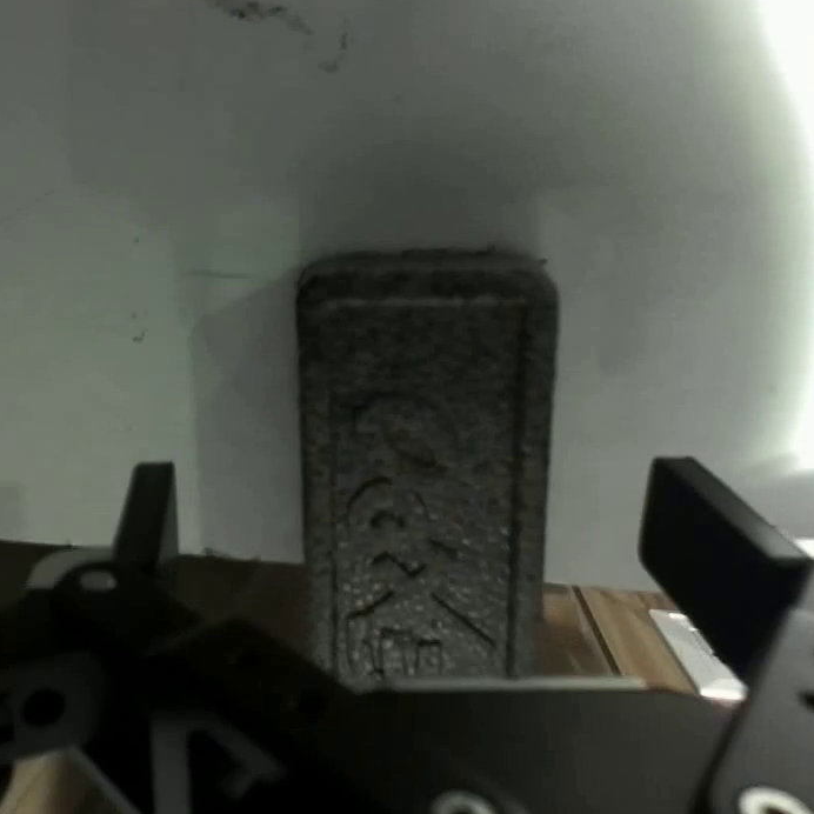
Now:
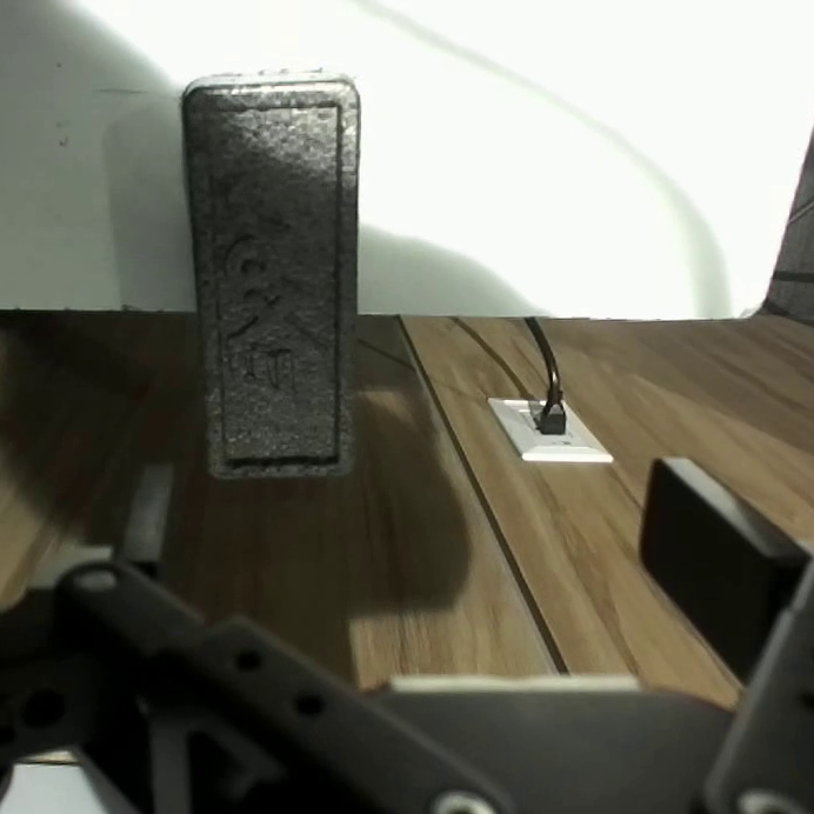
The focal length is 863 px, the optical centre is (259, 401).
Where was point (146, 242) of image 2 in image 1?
[240, 469]
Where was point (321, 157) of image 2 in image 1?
[495, 374]
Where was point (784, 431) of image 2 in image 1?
out of view
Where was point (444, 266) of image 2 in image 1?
hidden
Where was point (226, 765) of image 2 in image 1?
on the gripper
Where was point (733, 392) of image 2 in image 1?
out of view
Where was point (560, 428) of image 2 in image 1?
hidden
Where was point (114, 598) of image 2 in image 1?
on the gripper
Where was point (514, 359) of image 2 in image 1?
hidden
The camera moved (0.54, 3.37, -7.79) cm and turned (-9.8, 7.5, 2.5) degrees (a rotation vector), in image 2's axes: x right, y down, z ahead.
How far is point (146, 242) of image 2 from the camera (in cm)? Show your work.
In image 1: (240, 469)
Lens distortion: small
Corrected for the turn = (240, 469) rotated by (9.8, -7.5, -2.5) degrees = (125, 324)
Parallax in y = 324 − 242 = 82 px
Pixels from centre = 324 − 401 = -77 px
Depth = (focal length × move down − pixels from centre × move ahead) ÷ parallax = (863 × 3.37 − (-77) × (-7.79)) ÷ 82 = (2908.31 − 599.83) ÷ 82 = 2308.48 ÷ 82 = 28.2 cm
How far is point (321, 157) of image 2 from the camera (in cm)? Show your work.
In image 1: (495, 374)
Lens distortion: small
Corrected for the turn = (495, 374) rotated by (9.8, -7.5, -2.5) degrees = (376, 219)
Parallax in y = 219 − 157 = 62 px
Pixels from centre = 219 − 401 = -182 px
Depth = (focal length × move down − pixels from centre × move ahead) ÷ parallax = (863 × 3.37 − (-182) × (-7.79)) ÷ 62 = (2908.31 − 1417.78) ÷ 62 = 1490.53 ÷ 62 = 24.0 cm
